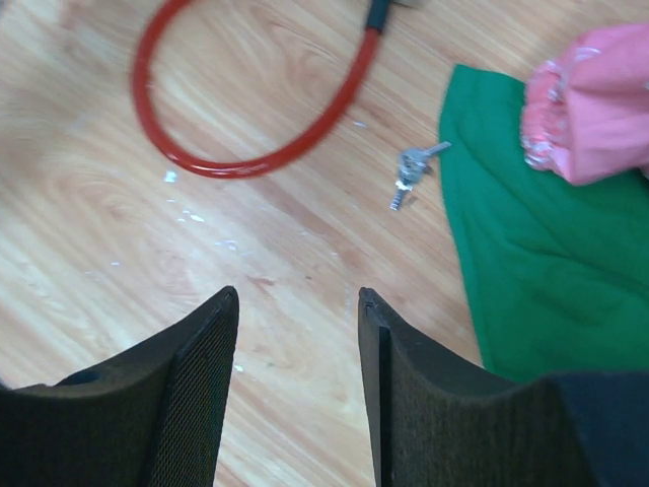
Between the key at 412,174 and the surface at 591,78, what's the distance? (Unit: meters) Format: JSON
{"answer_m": 0.137}
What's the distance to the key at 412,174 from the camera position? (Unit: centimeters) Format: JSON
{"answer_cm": 34.4}
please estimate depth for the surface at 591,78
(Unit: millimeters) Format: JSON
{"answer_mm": 234}
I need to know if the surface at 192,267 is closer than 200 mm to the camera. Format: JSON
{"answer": false}
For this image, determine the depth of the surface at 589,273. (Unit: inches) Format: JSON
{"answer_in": 12.3}
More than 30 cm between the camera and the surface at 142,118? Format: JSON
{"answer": true}
